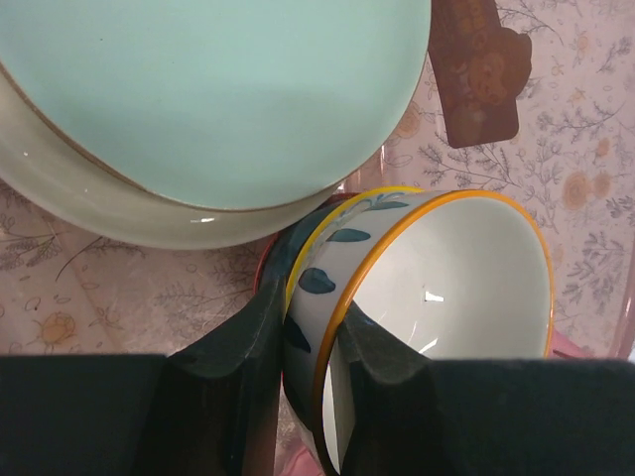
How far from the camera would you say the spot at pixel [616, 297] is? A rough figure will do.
~18 in.
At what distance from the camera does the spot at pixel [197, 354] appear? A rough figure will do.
~3 in.
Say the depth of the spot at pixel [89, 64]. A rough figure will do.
~6 in.
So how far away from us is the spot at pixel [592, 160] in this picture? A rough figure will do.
~15 in.
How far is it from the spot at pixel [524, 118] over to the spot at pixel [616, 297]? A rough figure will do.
~10 in.
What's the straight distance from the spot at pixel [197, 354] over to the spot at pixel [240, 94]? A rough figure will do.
~5 in.
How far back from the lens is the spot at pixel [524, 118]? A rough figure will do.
~14 in.
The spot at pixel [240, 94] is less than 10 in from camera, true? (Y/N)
Y.
